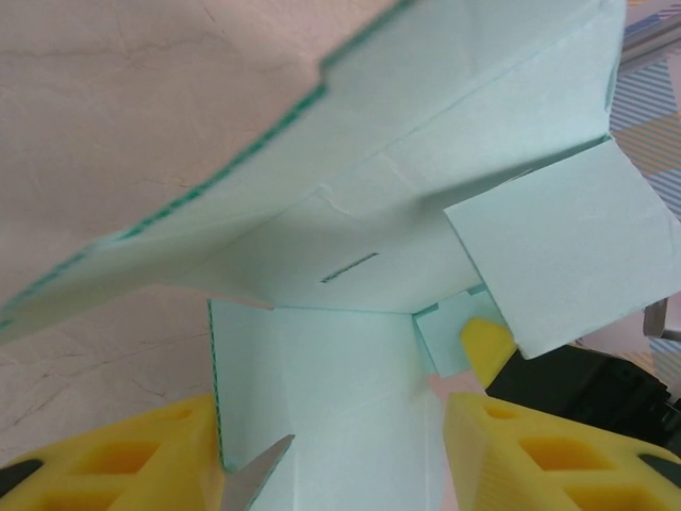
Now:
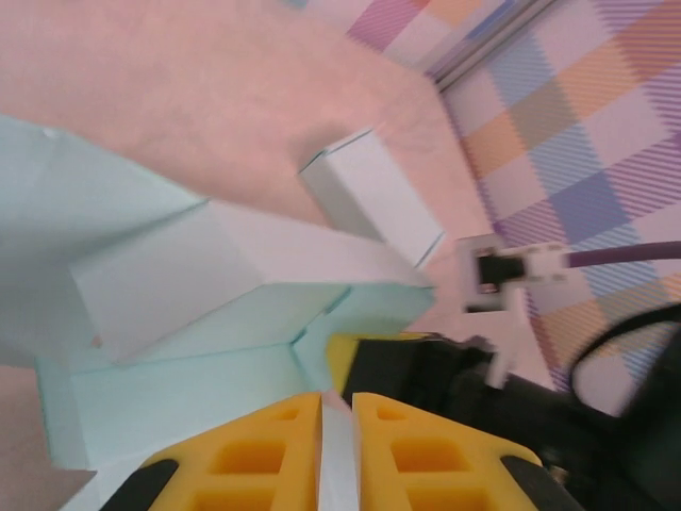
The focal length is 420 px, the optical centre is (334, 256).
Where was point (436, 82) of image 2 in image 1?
hidden
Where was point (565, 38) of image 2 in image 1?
out of view
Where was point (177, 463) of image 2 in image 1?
on the gripper
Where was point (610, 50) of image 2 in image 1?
out of view
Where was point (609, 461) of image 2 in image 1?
out of view
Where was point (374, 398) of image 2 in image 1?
on the gripper
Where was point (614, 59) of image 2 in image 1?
out of view
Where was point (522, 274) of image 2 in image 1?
moved
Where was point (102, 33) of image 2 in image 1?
out of view
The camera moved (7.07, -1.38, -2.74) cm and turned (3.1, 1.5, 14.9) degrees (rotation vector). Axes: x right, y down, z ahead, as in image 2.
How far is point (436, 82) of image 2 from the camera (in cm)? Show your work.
Same point in image 1: hidden, so can't triangulate
Estimated depth ~ 79.7 cm
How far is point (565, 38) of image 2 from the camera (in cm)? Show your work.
Same point in image 1: out of view, so can't triangulate
Estimated depth ~ 66.4 cm
